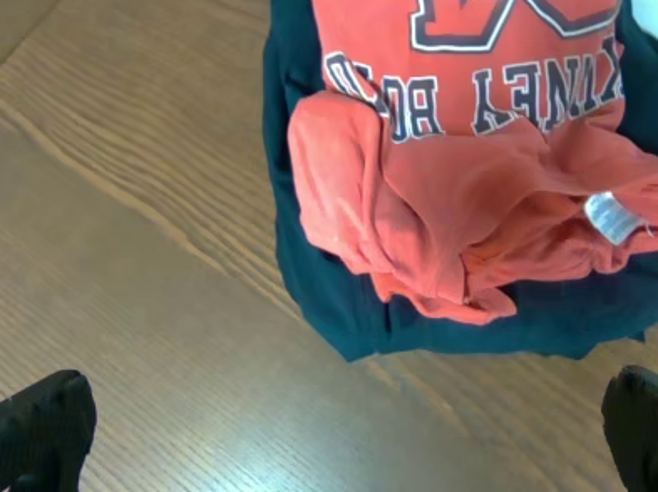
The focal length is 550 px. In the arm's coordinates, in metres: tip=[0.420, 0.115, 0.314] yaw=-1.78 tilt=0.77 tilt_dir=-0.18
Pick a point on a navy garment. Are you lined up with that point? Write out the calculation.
Navy garment: pixel (578, 313)
Spot straight below the gripper: (359, 383)
Gap right in the picture ≈ 0.131 m
Gap up in the picture ≈ 0.041 m
Picture right, in the arm's axes = (cos(yaw), sin(yaw)) = (cos(-1.78), sin(-1.78)) = (-0.208, -0.978)
Picture up, in the arm's axes = (-sin(yaw), cos(yaw)) = (0.978, -0.208)
Move = gap right · picture right + gap up · picture up = 0.131 · (-0.208, -0.978) + 0.041 · (0.978, -0.208) = (0.013, -0.137) m
Goal = tip + move = (0.420, 0.115) + (0.013, -0.137) = (0.433, -0.022) m
Length of the move = √(0.013² + (-0.137)²) = 0.138 m
Lined up (within 0.02 m)? 0.138 ≥ 0.02, so no
